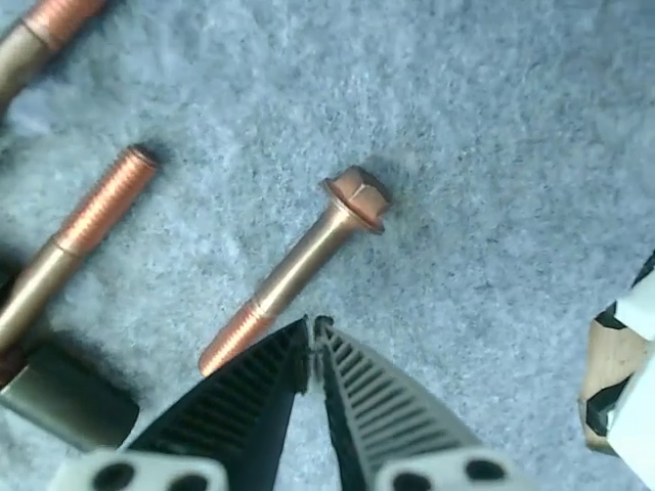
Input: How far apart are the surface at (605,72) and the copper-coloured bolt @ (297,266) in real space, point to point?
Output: 9.8 cm
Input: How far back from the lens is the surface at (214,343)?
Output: 13.7 cm
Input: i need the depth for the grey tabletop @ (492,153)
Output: 12.9 cm
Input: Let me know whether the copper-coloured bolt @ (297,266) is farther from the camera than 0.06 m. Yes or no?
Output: yes
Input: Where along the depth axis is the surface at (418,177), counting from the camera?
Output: 12.8 cm
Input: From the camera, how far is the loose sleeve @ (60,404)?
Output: 12.4 cm
